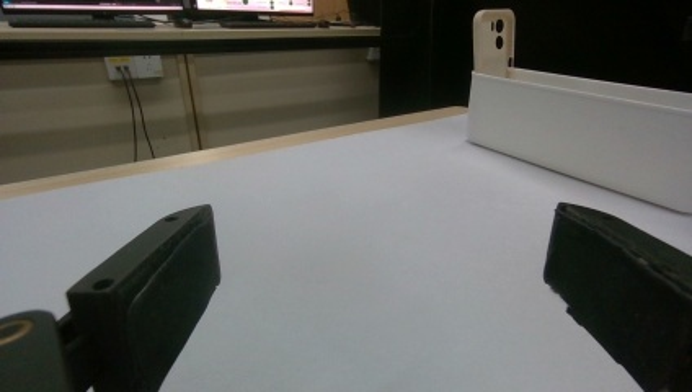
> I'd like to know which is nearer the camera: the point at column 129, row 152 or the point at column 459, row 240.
The point at column 459, row 240.
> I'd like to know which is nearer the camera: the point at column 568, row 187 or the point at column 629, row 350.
The point at column 629, row 350.
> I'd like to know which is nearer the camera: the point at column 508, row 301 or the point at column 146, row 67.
The point at column 508, row 301.
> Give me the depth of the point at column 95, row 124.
122.1 cm.
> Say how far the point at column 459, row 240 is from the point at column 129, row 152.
138.4 cm.
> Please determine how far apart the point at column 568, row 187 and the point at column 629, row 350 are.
36.4 cm.
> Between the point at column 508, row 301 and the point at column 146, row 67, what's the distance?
138.6 cm.
